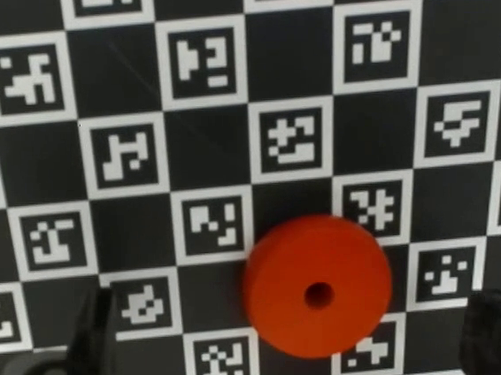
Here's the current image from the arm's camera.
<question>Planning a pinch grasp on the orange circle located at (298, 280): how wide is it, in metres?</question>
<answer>About 0.037 metres.</answer>
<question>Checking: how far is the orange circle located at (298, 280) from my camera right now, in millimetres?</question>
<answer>Estimated at 158 millimetres.</answer>
